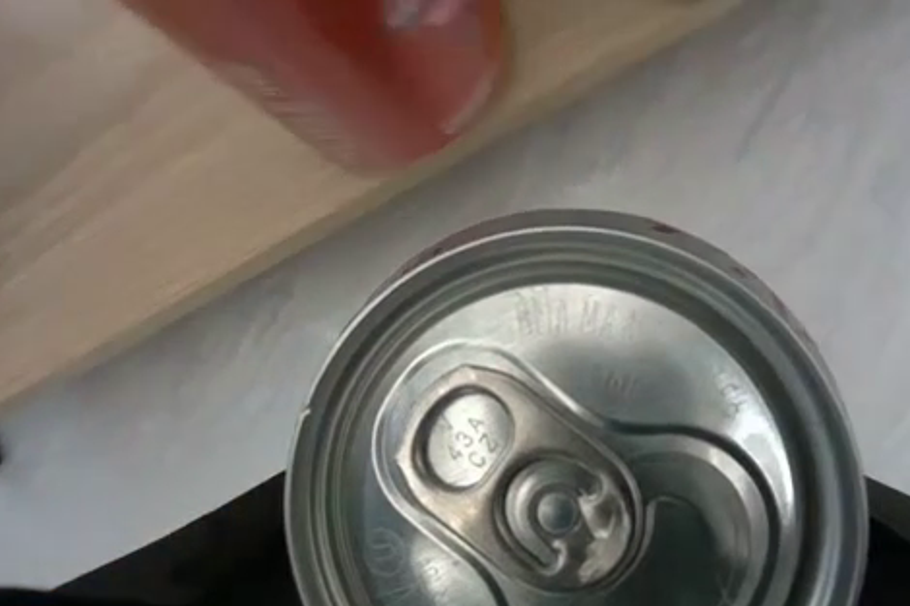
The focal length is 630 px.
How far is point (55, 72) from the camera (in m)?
0.17
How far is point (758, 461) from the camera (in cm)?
6.5
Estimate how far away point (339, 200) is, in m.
0.16
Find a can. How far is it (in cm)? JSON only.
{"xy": [577, 506], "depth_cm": 6.7}
